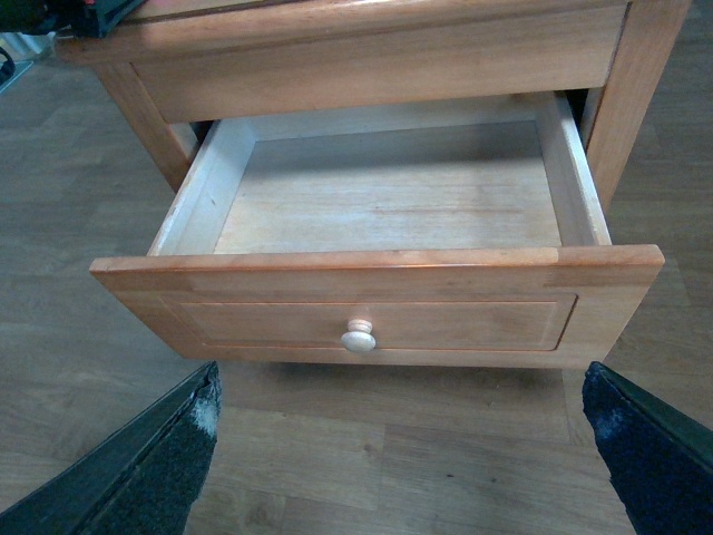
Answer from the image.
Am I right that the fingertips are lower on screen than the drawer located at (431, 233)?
Yes.

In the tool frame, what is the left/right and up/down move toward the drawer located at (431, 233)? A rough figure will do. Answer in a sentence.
The alignment correction needed for the drawer located at (431, 233) in the gripper's frame is 6 cm to the right and 11 cm down.

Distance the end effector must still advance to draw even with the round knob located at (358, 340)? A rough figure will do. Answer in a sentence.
Counting only the direction the gripper points, the round knob located at (358, 340) is ahead of the jaw tips by 17 cm.

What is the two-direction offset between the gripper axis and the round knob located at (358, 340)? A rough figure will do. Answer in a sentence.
Aligning the claw with the round knob located at (358, 340) in the gripper's own frame takes 1 cm to the left and 13 cm down.

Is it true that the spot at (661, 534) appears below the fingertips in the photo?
Yes.

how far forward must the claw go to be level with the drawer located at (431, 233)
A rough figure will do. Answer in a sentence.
Along the tool axis, the drawer located at (431, 233) sits beyond the tool tip by 30 cm.

